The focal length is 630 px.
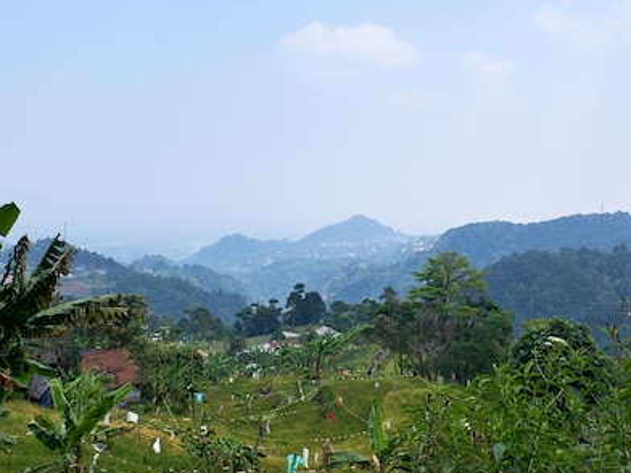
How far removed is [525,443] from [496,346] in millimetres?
37593

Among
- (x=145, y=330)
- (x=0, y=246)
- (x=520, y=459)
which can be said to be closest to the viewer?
(x=520, y=459)

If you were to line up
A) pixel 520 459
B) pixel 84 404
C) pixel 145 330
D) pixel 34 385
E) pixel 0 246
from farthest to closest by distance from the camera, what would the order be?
pixel 145 330 → pixel 34 385 → pixel 84 404 → pixel 0 246 → pixel 520 459

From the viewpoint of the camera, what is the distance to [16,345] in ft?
25.5

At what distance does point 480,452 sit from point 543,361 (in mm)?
725

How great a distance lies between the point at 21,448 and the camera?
12546 mm

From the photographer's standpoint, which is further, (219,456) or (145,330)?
(145,330)

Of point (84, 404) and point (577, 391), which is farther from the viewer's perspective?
point (84, 404)

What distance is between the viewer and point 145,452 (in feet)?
45.5

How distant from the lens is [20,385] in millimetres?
7520

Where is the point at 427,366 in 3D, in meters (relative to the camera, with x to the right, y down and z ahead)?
(7.52, 8.67, 41.27)

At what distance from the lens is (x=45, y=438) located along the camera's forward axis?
8750 mm

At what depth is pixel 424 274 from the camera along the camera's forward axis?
4832 cm

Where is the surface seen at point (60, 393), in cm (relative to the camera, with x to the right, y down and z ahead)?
(-372, 232, 974)

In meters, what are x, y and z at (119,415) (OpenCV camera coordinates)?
(-5.65, 5.26, 19.13)

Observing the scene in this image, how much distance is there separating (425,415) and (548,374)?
68 centimetres

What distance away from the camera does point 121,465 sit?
1188 cm

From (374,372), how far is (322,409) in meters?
23.4

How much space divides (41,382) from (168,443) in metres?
16.1

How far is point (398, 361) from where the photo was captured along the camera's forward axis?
48497mm

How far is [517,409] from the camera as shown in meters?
2.97

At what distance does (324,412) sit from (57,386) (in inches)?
930

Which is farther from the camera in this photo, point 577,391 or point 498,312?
point 498,312
